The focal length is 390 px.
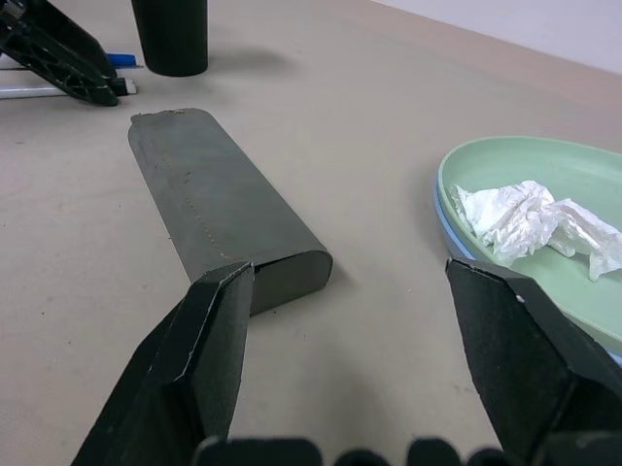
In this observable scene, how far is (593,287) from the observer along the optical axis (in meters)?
0.186

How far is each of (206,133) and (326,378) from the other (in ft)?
0.511

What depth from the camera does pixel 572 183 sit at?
0.849ft

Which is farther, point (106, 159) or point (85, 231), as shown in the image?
point (106, 159)

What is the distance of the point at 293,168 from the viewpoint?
10.12 inches

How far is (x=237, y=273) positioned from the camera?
0.091 m

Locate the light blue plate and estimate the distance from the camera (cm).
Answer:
[456,239], 18.3 cm

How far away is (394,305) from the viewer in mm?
178

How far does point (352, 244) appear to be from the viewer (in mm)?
206

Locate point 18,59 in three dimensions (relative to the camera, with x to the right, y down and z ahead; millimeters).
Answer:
(-204, -124, 269)

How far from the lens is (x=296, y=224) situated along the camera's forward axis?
0.173 metres

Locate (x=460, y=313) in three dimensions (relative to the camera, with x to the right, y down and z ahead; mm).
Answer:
(39, 20, 97)

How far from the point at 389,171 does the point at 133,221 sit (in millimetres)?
167

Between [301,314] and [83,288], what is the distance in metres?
0.097

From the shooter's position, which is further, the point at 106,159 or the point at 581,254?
the point at 106,159

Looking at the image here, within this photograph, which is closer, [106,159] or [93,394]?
[93,394]

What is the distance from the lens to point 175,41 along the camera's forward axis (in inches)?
13.52
